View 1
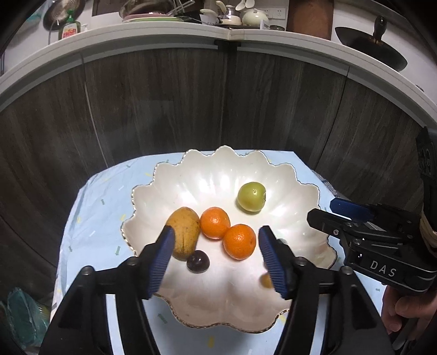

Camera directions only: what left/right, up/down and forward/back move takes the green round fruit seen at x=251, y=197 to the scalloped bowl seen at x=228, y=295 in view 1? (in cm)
3.8 cm left, 11.8 cm down and 7.6 cm back

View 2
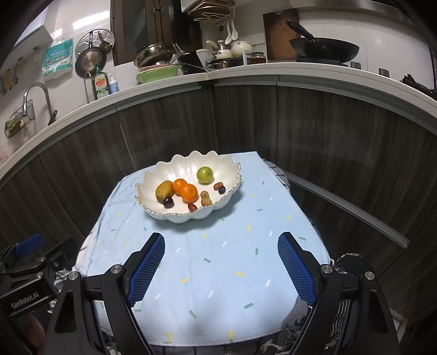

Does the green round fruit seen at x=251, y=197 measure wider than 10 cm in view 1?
no

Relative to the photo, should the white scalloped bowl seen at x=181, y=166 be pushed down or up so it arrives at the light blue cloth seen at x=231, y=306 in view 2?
down

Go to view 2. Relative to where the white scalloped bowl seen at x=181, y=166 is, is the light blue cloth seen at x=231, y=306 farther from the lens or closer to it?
closer

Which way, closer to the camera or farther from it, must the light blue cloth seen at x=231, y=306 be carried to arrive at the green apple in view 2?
farther

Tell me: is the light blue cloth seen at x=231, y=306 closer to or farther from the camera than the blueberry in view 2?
closer

